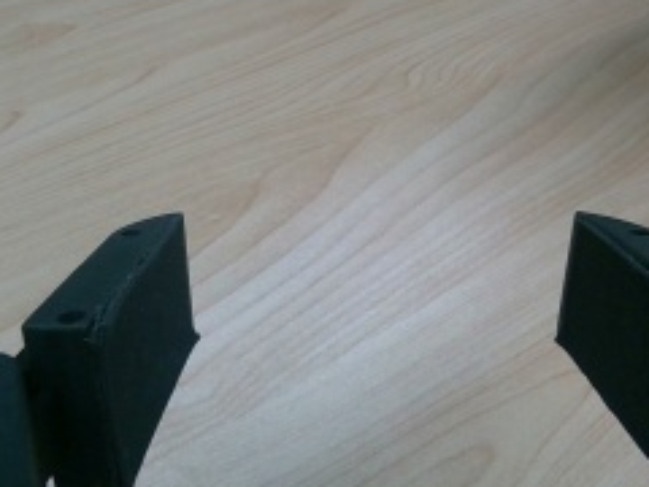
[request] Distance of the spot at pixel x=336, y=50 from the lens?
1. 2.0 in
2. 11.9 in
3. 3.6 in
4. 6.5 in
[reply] 2
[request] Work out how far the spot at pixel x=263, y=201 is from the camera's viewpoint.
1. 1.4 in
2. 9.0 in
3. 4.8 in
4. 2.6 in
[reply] 2
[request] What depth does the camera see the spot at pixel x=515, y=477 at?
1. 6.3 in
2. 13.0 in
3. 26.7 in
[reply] 1
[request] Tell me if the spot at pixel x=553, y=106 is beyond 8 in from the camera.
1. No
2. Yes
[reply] 2
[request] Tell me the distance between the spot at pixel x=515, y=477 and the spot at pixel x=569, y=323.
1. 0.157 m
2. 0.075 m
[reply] 2
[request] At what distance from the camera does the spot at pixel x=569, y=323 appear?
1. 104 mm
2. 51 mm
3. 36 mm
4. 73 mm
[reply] 1
